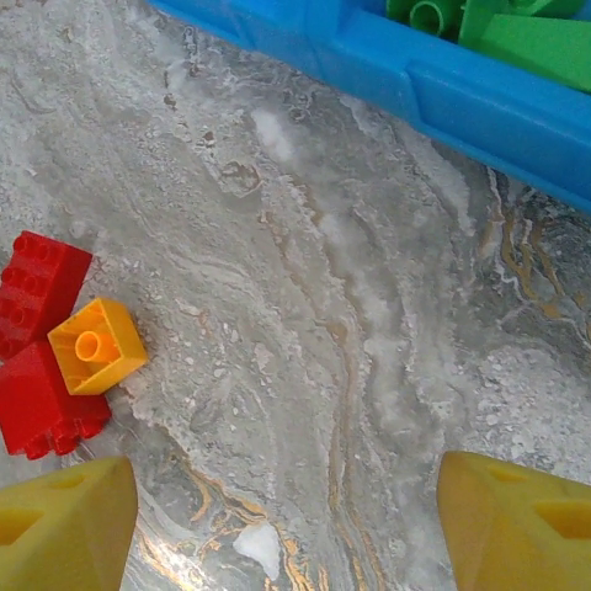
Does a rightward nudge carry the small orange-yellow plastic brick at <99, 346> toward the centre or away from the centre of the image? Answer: toward the centre
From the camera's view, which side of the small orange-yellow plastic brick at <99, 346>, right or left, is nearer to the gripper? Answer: right
